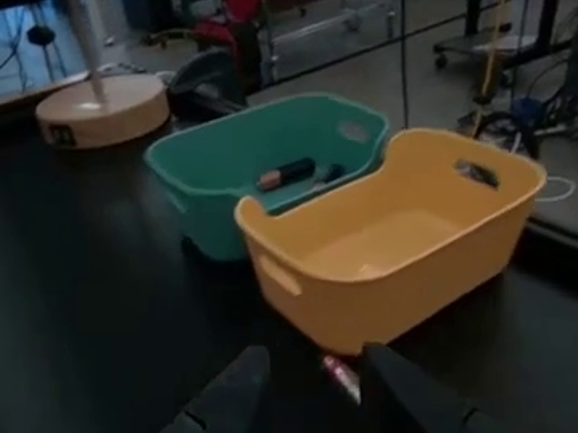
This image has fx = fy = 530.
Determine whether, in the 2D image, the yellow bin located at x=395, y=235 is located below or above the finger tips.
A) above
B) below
A)

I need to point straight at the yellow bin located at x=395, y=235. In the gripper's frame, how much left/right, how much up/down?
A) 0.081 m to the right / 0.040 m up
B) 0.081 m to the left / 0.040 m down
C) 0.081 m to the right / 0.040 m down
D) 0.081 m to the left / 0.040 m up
C)

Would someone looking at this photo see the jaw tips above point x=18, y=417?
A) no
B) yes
B)

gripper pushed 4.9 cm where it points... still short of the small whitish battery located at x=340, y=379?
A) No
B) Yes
B)

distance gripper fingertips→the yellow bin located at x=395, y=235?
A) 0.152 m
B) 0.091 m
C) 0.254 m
C)

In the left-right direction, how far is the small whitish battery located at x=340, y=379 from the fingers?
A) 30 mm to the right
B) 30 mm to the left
A)

